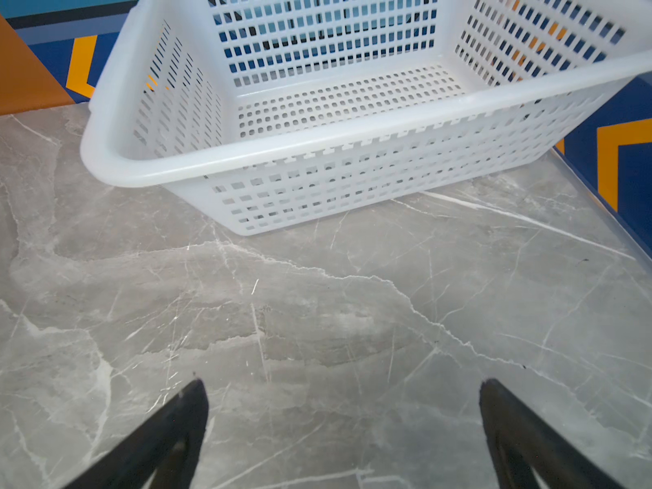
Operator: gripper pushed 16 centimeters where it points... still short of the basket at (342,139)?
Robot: No.
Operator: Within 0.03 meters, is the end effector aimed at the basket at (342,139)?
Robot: No.
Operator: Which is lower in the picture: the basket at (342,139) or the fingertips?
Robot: The fingertips.
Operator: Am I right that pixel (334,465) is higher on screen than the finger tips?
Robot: No.
